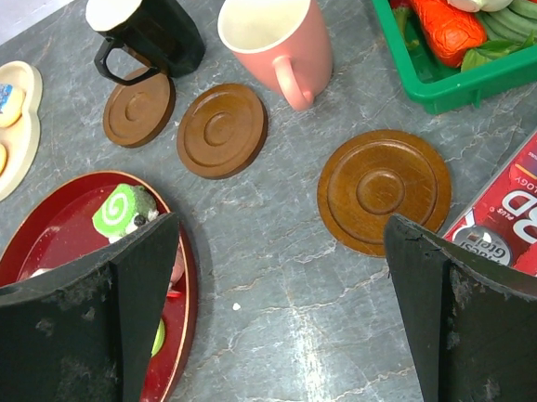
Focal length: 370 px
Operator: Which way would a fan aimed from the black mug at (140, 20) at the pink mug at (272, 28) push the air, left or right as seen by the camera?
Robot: Right.
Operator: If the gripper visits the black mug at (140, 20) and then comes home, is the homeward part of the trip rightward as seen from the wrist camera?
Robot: Yes.
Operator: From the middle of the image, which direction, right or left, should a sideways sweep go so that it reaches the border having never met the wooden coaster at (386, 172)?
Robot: Left.
